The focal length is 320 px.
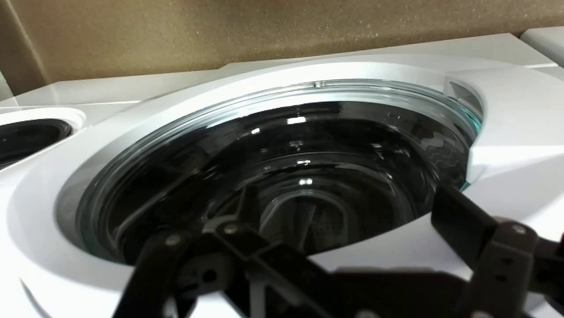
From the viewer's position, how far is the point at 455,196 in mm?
143

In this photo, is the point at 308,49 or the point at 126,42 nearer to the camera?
the point at 308,49

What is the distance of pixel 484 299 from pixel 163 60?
3.524ft

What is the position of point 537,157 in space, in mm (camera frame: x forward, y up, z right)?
(199, 1, 155)

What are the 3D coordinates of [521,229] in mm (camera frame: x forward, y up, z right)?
(115, -25, 84)

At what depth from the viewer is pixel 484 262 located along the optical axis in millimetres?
92

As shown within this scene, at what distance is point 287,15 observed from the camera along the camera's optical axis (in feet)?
2.721

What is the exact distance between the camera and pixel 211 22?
0.893 metres

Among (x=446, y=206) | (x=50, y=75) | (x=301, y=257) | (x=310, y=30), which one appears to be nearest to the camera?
(x=301, y=257)

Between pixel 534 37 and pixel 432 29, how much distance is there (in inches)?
7.84

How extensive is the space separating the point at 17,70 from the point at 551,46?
4.853ft

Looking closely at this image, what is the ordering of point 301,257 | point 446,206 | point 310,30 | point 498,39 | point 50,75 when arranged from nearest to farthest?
point 301,257
point 446,206
point 498,39
point 310,30
point 50,75

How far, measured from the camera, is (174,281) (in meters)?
0.092

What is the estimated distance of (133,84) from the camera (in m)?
0.900

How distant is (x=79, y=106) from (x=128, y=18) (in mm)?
353

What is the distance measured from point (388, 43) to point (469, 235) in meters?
0.767

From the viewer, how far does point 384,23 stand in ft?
2.568

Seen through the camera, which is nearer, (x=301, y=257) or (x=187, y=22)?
(x=301, y=257)

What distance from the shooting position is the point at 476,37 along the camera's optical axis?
2.411 feet

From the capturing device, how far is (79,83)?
1.050 meters

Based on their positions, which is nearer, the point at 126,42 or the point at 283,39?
the point at 283,39

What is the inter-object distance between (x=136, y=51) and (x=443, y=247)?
1.094 m

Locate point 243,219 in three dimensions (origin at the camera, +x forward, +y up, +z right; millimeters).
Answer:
(127, -23, -16)
